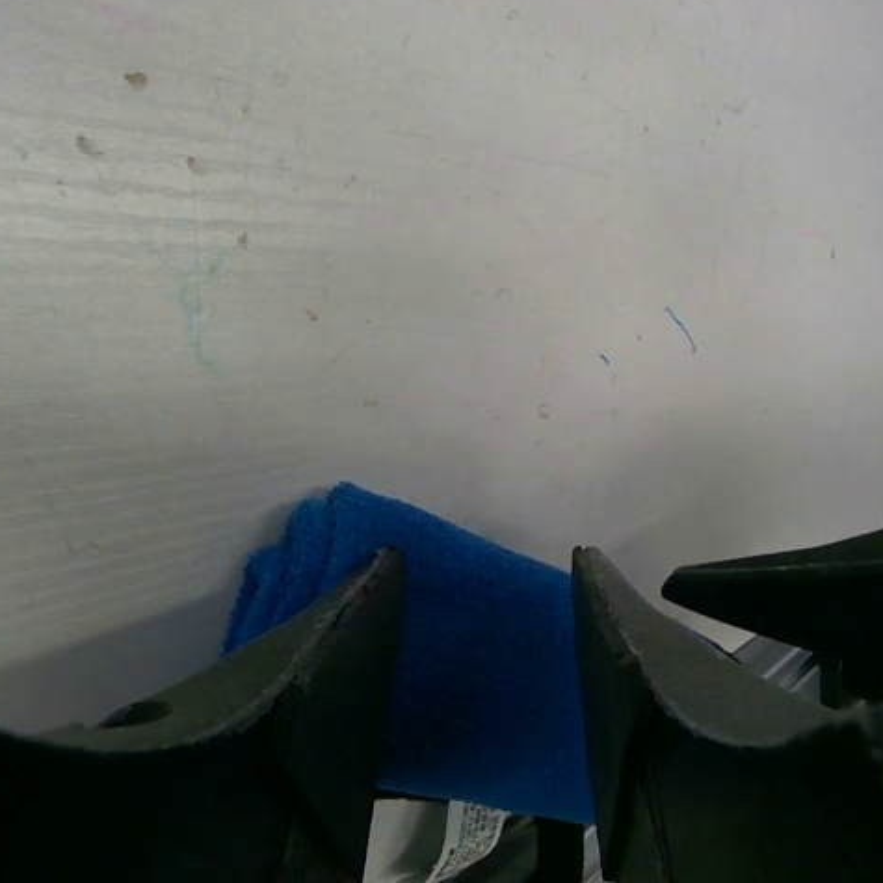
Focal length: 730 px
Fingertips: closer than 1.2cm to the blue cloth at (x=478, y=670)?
No.
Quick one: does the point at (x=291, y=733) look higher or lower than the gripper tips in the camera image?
Lower.
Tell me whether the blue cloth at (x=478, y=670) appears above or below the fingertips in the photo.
Below.
